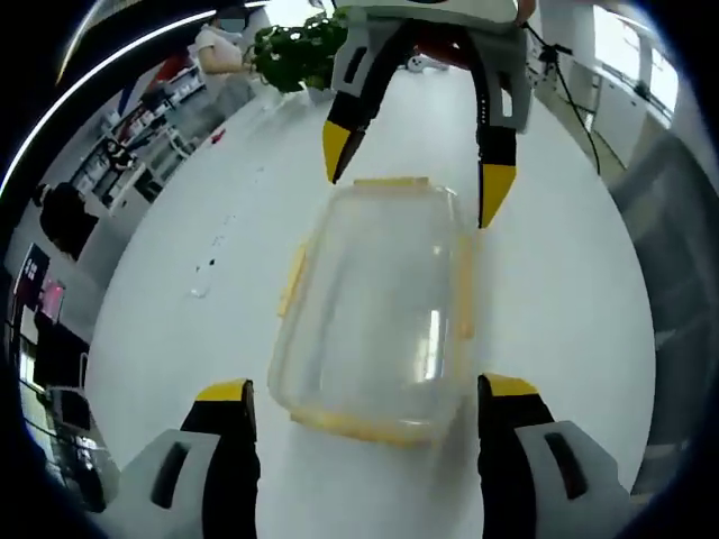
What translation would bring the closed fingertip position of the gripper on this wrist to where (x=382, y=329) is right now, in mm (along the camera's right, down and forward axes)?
(17, 0, 75)

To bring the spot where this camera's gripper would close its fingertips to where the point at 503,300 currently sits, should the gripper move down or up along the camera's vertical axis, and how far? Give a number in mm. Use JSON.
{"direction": "up", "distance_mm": 24}

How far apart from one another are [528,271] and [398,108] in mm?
414

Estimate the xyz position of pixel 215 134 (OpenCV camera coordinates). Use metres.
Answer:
(-0.641, -0.583, 0.743)

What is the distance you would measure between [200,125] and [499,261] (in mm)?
2532

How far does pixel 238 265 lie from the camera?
28.1cm

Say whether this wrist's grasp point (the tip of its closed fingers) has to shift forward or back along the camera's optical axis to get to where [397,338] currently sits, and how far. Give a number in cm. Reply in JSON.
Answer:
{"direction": "forward", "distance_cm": 6.8}

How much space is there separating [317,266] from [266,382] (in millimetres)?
130

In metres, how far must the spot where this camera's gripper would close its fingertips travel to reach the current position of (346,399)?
0.076

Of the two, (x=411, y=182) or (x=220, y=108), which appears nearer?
(x=411, y=182)

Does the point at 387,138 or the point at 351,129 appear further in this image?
the point at 387,138

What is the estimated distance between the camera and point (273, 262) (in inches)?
10.54

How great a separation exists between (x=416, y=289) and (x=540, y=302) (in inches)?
4.78

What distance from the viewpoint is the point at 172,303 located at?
11.17 inches

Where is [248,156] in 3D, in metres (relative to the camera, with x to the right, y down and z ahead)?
(-0.269, -0.264, 0.458)

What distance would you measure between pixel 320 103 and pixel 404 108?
0.270 m

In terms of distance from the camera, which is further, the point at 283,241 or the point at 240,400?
the point at 283,241

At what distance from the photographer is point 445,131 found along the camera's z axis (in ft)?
1.091

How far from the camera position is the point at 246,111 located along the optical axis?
2.547ft

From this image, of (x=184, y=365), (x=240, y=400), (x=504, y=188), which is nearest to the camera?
(x=240, y=400)

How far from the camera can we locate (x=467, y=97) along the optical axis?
1.313 ft

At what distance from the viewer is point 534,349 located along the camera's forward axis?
157 millimetres

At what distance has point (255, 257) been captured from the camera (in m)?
0.279

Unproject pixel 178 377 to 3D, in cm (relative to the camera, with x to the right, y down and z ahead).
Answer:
(-24.6, 14.0, 21.7)

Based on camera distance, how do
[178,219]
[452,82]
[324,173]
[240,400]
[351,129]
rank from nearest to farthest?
[240,400] → [351,129] → [324,173] → [178,219] → [452,82]

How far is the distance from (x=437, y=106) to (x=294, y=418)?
21.99 inches

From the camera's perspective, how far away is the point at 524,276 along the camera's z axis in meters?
0.191
